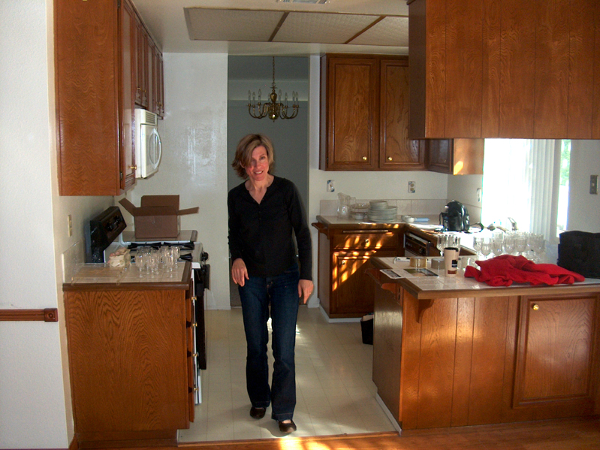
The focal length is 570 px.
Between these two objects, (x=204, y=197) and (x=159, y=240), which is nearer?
(x=159, y=240)

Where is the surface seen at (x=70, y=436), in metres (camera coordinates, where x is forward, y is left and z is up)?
(2.69, 1.08, -1.00)

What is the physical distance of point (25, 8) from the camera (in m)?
2.43

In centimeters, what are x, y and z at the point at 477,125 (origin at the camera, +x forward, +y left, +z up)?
(306, -95, 54)

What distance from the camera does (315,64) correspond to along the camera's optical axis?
16.8 ft

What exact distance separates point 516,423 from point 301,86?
6.94 metres

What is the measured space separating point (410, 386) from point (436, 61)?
1.66 metres

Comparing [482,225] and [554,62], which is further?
[482,225]

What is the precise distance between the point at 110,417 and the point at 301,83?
277 inches

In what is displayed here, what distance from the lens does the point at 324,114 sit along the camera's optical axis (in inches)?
199

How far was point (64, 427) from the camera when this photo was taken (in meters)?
2.64

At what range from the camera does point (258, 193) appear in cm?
290

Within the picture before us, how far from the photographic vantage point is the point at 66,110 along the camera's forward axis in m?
2.62

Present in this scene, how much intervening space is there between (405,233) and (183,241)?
1.90 meters

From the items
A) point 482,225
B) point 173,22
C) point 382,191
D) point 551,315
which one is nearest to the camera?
point 551,315

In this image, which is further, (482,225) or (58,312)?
(482,225)

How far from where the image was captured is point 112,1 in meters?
2.62

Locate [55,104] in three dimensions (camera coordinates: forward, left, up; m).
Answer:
(2.60, 1.12, 0.55)

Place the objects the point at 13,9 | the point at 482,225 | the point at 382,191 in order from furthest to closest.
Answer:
the point at 382,191
the point at 482,225
the point at 13,9

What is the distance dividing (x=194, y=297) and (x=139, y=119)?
102 cm

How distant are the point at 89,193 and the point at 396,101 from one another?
3.08 metres

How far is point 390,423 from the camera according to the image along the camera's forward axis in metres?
3.05

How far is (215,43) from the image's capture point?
449 centimetres
